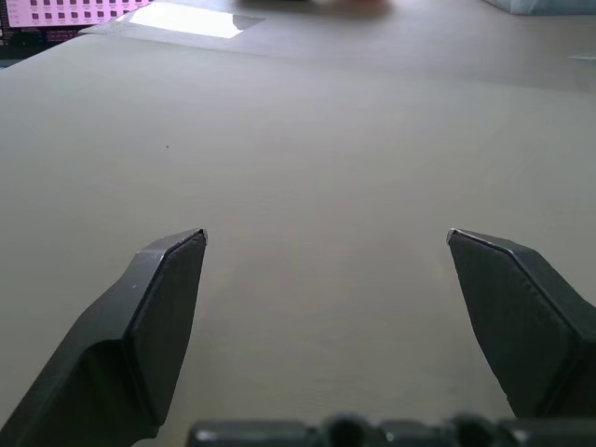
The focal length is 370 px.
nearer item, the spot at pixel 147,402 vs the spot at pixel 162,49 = spot at pixel 147,402
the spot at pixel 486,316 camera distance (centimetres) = 8.2
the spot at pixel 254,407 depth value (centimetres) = 8.8
